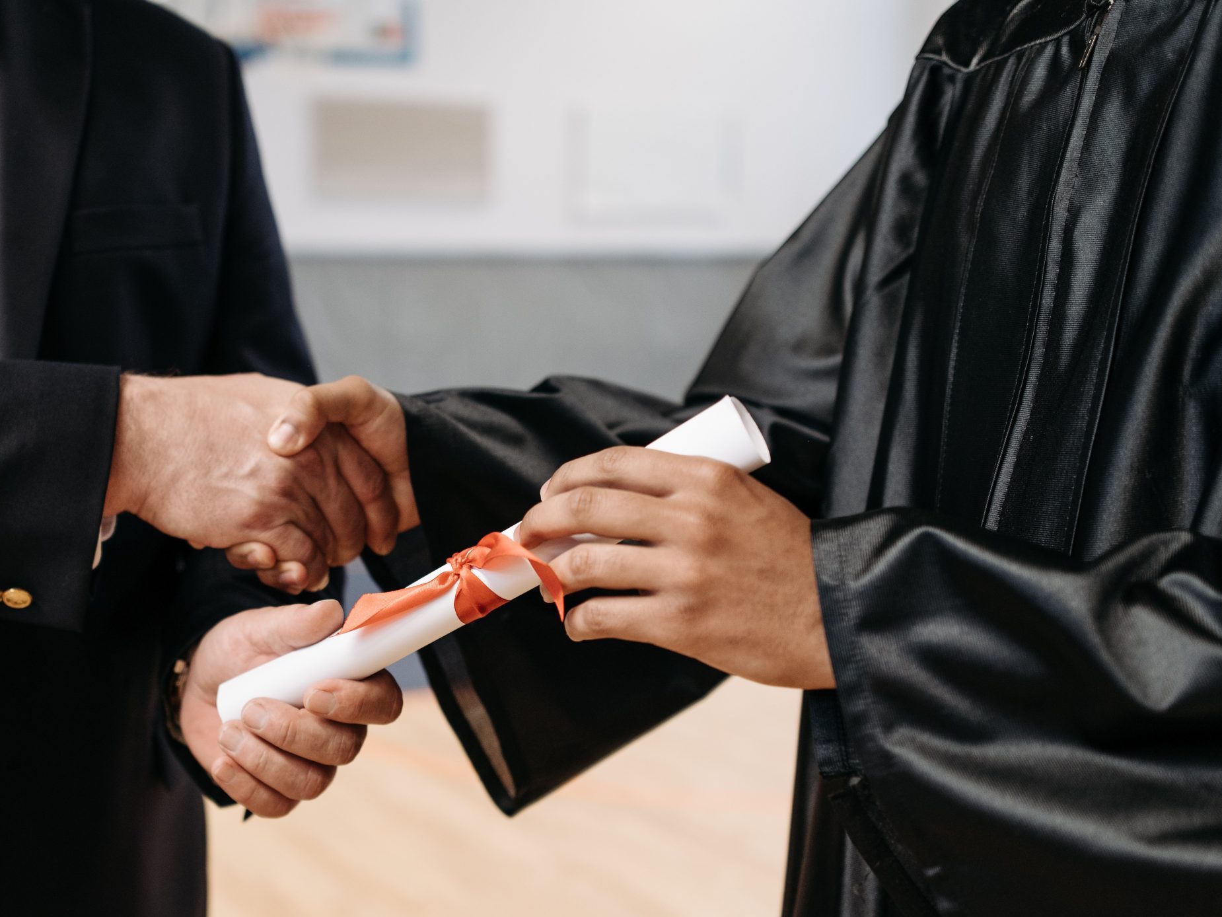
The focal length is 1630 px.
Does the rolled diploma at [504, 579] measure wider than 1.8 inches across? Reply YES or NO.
NO
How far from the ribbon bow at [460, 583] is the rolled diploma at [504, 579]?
0.8 inches
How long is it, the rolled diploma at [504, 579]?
11.1 inches
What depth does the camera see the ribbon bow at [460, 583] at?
28.9 inches
